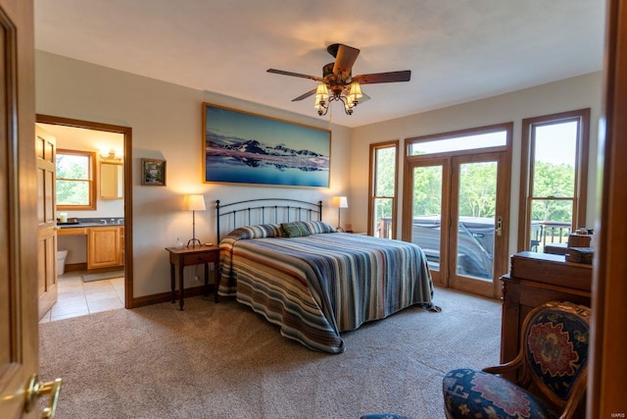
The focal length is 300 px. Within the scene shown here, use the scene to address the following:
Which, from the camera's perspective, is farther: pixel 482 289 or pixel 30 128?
pixel 482 289

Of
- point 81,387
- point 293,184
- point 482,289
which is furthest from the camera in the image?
point 293,184

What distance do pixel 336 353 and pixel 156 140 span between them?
3.26m

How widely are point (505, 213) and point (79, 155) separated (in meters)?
7.18

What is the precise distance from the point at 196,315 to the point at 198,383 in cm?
136

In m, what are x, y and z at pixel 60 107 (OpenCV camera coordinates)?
(-2.66, -1.07, 3.17)

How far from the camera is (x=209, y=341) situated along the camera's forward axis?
283 cm

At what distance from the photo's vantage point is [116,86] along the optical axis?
11.4 ft

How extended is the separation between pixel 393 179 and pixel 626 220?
5.13 meters

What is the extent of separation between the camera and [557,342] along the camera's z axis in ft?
4.42

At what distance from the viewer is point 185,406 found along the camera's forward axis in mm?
1973

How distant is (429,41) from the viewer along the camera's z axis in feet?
8.95

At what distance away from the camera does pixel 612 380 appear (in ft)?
1.45

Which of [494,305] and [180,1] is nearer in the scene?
[180,1]

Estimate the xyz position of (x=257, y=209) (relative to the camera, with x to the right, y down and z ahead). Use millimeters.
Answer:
(-895, 0, 4793)

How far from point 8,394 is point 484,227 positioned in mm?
4807

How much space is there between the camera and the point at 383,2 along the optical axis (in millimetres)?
2193

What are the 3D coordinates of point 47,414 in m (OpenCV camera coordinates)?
(-0.59, 0.45, 0.67)

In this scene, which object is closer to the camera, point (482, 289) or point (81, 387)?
point (81, 387)

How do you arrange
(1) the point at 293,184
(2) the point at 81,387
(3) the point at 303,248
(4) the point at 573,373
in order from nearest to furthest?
(4) the point at 573,373
(2) the point at 81,387
(3) the point at 303,248
(1) the point at 293,184

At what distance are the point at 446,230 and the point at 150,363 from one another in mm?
4147

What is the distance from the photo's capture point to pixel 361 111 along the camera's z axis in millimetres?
4914

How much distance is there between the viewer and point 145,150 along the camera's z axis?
3.73 meters
